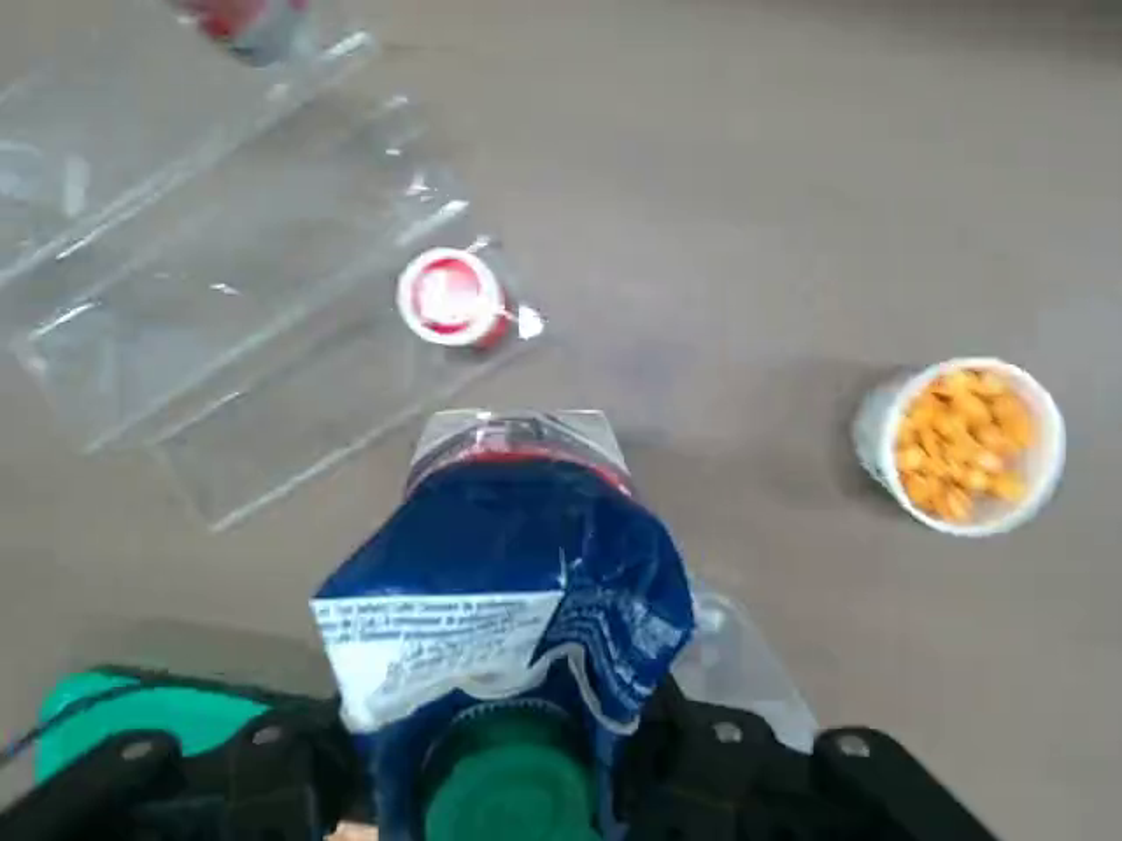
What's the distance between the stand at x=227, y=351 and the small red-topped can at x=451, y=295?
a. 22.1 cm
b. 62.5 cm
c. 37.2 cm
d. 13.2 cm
a
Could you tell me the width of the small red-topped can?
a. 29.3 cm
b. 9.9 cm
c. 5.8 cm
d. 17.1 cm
c
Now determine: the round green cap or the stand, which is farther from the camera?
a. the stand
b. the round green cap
a
